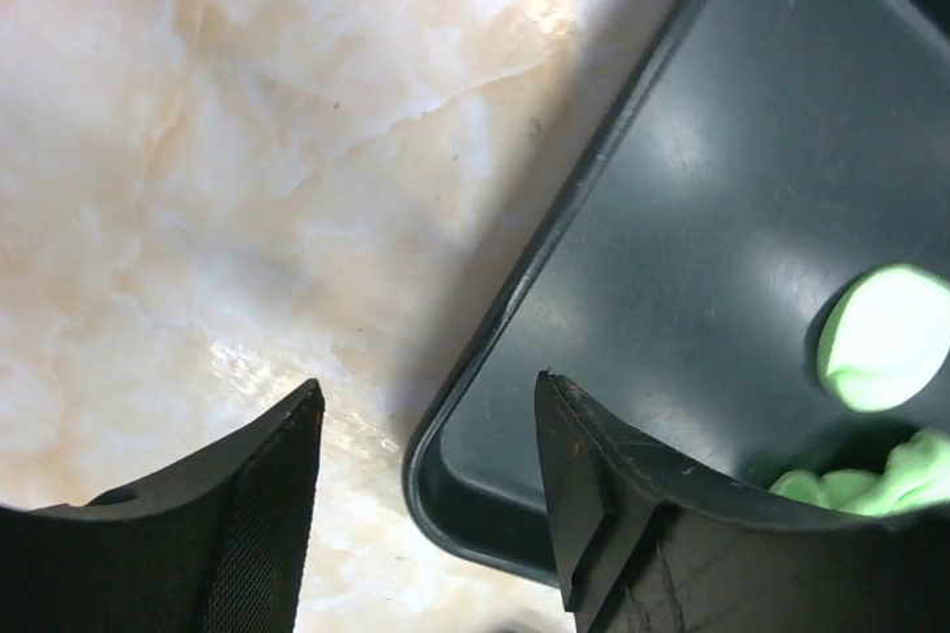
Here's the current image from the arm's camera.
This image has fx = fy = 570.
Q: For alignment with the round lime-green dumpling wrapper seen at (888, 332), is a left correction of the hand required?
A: No
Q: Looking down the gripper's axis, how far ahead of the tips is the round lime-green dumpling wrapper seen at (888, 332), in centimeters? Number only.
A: 5.6
